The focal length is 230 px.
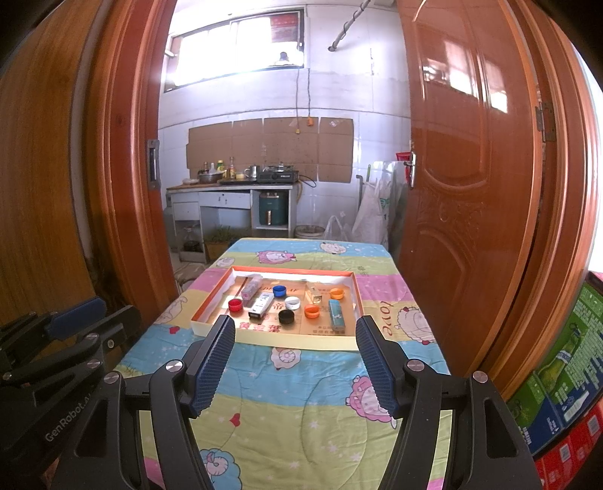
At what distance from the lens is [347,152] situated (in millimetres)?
2066

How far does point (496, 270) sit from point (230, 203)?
1867 mm

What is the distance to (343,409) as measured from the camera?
9.84 inches

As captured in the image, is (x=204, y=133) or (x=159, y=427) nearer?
(x=159, y=427)

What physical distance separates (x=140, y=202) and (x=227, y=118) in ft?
7.367

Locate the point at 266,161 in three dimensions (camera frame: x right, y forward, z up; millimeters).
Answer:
(-311, 2193, 978)

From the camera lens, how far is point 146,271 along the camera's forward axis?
390 mm

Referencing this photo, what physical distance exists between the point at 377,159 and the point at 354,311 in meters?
2.046

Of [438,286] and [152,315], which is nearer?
[152,315]

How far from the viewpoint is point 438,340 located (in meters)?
0.725

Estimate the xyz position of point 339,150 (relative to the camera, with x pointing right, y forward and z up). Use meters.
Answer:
(0.413, 2.069, 1.042)

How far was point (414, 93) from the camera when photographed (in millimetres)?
846

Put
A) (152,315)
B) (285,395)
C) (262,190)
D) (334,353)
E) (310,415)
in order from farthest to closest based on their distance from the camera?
(262,190)
(152,315)
(334,353)
(285,395)
(310,415)

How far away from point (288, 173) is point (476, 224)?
146.8 cm

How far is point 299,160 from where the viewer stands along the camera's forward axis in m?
2.150

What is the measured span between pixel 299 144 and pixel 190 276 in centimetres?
159.1

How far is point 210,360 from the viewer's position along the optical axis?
8.4 centimetres

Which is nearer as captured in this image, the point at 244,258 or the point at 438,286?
the point at 244,258

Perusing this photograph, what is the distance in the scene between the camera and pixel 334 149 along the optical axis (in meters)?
2.071

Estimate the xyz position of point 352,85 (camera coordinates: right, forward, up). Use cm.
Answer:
(54.9, 179.4, 171.3)

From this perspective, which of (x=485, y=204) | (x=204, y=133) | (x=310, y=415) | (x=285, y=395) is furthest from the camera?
(x=204, y=133)

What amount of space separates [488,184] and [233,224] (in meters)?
2.130

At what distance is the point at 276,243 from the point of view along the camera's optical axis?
820mm
